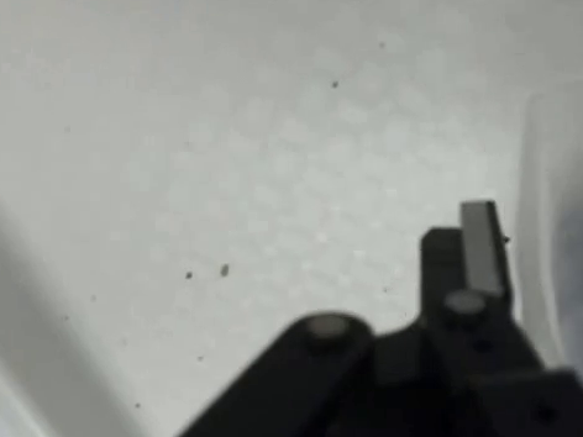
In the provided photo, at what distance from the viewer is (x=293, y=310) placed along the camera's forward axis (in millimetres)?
287

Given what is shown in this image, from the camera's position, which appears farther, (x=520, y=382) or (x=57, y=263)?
(x=57, y=263)

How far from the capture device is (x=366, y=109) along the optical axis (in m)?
0.241

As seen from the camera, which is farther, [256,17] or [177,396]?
[177,396]

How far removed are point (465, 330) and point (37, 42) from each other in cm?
17.2

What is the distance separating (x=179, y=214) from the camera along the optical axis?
276 mm

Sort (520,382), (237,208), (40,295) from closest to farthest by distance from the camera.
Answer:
(520,382), (237,208), (40,295)

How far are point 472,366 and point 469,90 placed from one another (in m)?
0.132

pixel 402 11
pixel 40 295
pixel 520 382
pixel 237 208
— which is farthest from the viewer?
pixel 40 295

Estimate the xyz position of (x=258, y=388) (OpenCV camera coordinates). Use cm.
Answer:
(-0.4, 2.0, 11.0)

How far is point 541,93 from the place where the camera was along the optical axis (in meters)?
0.226

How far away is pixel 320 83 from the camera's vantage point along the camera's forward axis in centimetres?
24.0

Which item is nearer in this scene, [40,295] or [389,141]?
[389,141]

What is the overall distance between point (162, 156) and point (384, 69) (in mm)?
71

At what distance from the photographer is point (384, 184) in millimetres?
253

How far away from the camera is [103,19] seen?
24.4cm

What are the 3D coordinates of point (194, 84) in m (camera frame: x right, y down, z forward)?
(-0.026, -0.036, 0.250)

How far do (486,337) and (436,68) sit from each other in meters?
0.124

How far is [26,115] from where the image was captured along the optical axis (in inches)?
10.50

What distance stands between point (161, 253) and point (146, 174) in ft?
0.093

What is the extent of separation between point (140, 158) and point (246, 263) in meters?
0.045

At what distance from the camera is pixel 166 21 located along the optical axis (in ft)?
0.790

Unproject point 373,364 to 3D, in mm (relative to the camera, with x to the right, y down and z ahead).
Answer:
(11, 19, 118)
